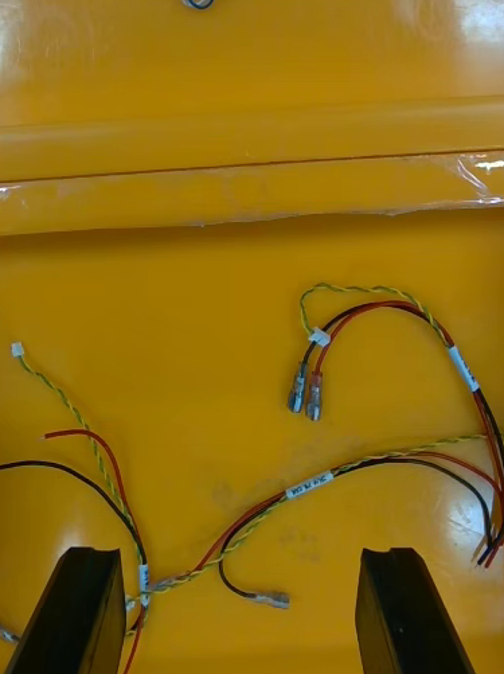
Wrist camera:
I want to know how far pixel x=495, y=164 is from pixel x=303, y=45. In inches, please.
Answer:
3.7 inches.
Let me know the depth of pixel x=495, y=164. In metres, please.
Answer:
0.152 metres.
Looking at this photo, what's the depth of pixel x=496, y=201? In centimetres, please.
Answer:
15.6 centimetres.
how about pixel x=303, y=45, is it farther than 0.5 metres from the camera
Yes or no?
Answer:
No.
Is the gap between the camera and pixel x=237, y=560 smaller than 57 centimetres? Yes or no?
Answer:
Yes.
